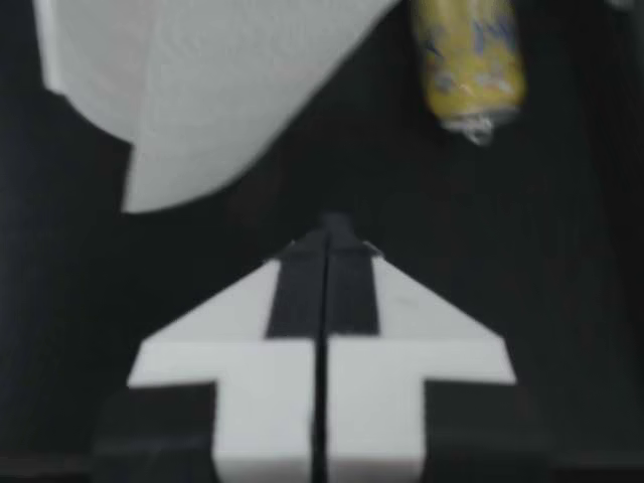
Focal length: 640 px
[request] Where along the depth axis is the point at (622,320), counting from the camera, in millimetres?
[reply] 503 millimetres
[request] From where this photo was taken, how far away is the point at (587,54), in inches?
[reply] 20.8 inches
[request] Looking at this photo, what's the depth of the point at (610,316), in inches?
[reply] 19.6 inches
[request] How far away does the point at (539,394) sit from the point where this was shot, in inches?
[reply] 18.3 inches
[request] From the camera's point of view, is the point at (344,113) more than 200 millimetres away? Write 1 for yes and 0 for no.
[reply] 1
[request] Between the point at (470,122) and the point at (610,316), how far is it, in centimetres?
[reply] 19.5 centimetres
